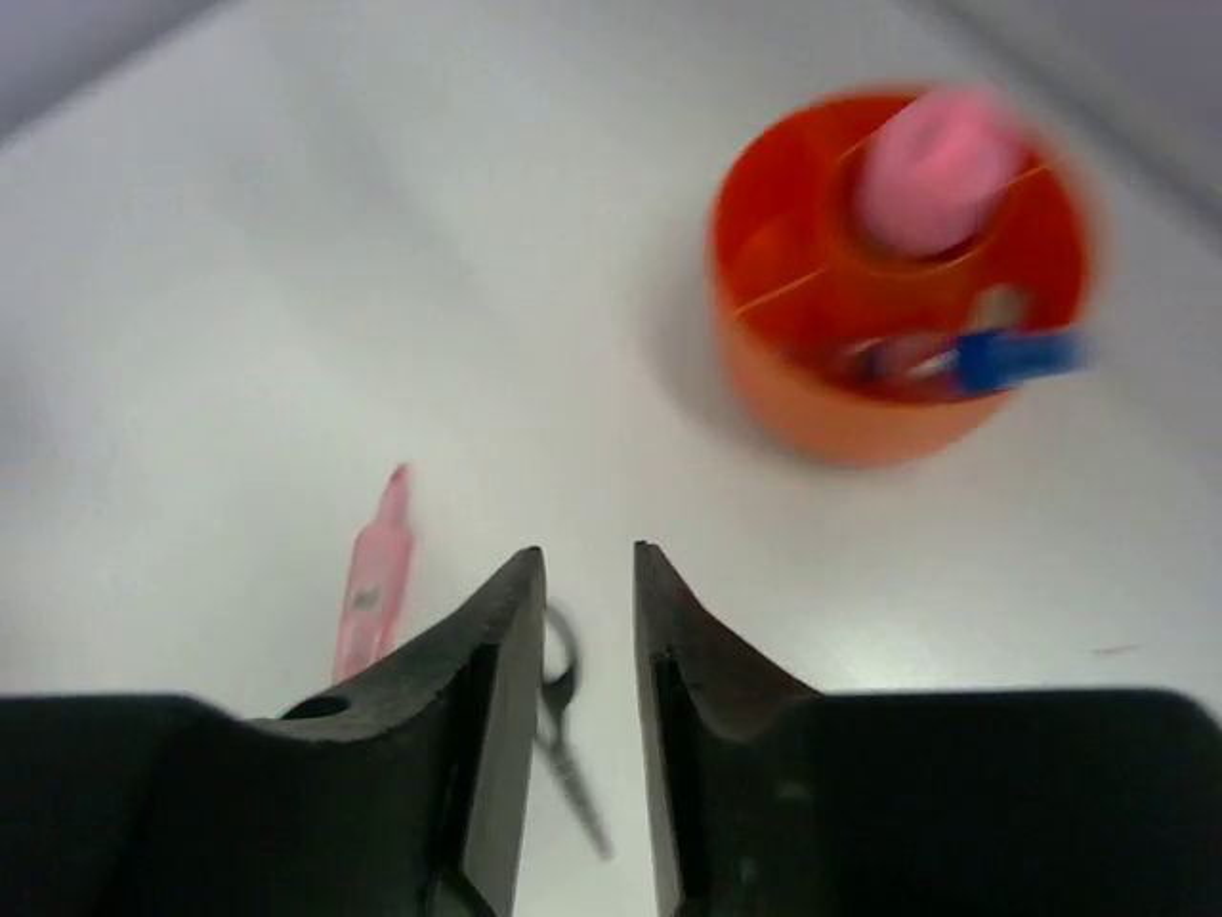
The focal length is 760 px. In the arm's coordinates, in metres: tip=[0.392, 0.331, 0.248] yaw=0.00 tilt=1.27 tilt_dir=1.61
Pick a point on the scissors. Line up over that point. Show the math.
Scissors: at (558, 688)
Spot straight below the gripper: (655, 683)
Gap right in the picture ≈ -0.045 m
Gap up in the picture ≈ -0.002 m
Picture right, in the arm's axes = (cos(yaw), sin(yaw)) = (cos(0.00), sin(0.00)) = (1.000, 0.000)
Picture up, in the arm's axes = (-sin(yaw), cos(yaw)) = (0.000, 1.000)
Move = gap right * picture right + gap up * picture up = -0.045 * (1.000, 0.000) + (-0.002) * (0.000, 1.000) = (-0.045, -0.002) m
Target = tip + move = (0.392, 0.331) + (-0.045, -0.002) = (0.347, 0.329) m
Length of the move = sqrt((-0.045)^2 + (-0.002)^2) = 0.045 m
Lined up already (within 0.02 m)? 0.045 >= 0.02, so no
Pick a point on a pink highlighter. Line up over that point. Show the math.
Pink highlighter: at (375, 591)
Spot straight below the gripper: (655, 683)
Gap right in the picture ≈ -0.132 m
Gap up in the picture ≈ 0.043 m
Picture right, in the arm's axes = (cos(yaw), sin(yaw)) = (cos(0.00), sin(0.00)) = (1.000, 0.000)
Picture up, in the arm's axes = (-sin(yaw), cos(yaw)) = (0.000, 1.000)
Move = gap right * picture right + gap up * picture up = -0.132 * (1.000, 0.000) + 0.043 * (0.000, 1.000) = (-0.132, 0.043) m
Target = tip + move = (0.392, 0.331) + (-0.132, 0.043) = (0.260, 0.374) m
Length of the move = sqrt((-0.132)^2 + 0.043^2) = 0.139 m
Lined up already (within 0.02 m)? 0.139 >= 0.02, so no
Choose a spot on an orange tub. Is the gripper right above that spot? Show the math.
Orange tub: at (804, 287)
Spot straight below the gripper: (655, 683)
Gap right in the picture ≈ 0.068 m
Gap up in the picture ≈ 0.137 m
Picture right, in the arm's axes = (cos(yaw), sin(yaw)) = (cos(0.00), sin(0.00)) = (1.000, 0.000)
Picture up, in the arm's axes = (-sin(yaw), cos(yaw)) = (0.000, 1.000)
Move = gap right * picture right + gap up * picture up = 0.068 * (1.000, 0.000) + 0.137 * (0.000, 1.000) = (0.068, 0.137) m
Target = tip + move = (0.392, 0.331) + (0.068, 0.137) = (0.460, 0.468) m
Length of the move = sqrt(0.068^2 + 0.137^2) = 0.153 m
Lined up (within 0.02 m)? 0.153 >= 0.02, so no
